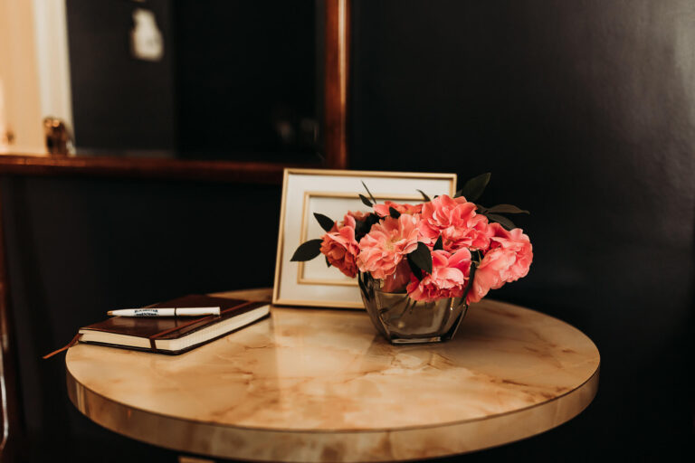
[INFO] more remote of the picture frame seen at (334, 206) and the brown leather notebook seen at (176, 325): The picture frame.
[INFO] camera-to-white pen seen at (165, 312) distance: 113.9 centimetres.
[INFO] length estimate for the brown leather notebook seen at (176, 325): 22.3 centimetres.
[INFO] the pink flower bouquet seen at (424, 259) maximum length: 26.7 centimetres.
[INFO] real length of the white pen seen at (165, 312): 13.6 centimetres.
